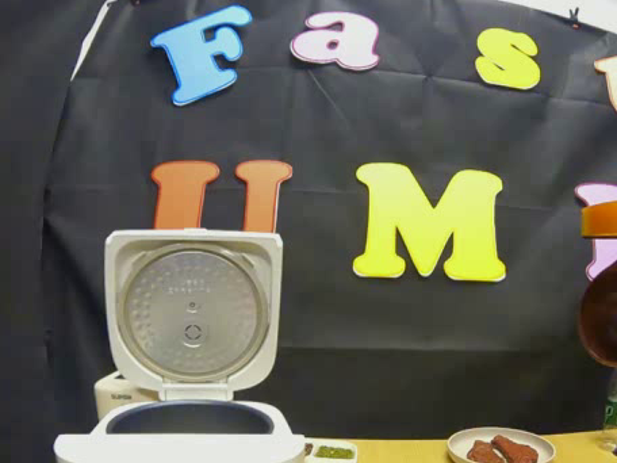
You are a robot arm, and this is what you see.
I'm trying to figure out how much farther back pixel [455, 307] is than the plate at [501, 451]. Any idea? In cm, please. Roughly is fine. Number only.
25

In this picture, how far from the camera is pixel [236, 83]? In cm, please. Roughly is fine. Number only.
96

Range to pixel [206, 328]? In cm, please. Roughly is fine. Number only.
53

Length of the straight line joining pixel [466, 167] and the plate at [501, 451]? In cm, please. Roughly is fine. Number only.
66

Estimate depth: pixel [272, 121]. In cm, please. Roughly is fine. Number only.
94

